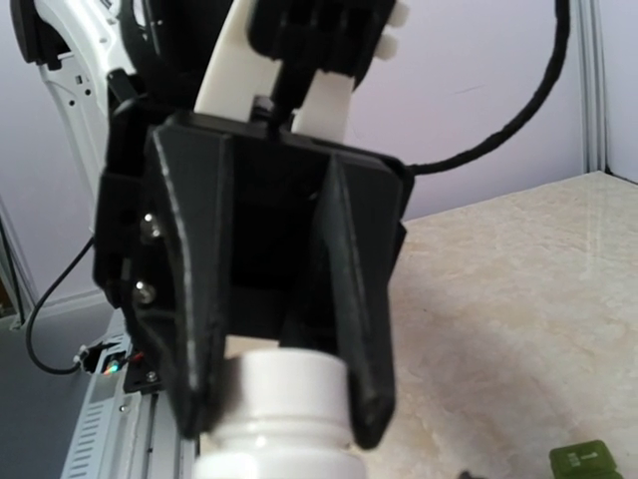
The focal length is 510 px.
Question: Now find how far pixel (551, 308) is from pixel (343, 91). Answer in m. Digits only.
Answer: 0.437

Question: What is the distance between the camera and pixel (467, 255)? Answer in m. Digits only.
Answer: 0.652

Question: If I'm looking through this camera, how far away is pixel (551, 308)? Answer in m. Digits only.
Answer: 0.502

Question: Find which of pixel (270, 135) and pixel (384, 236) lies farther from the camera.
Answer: pixel (270, 135)

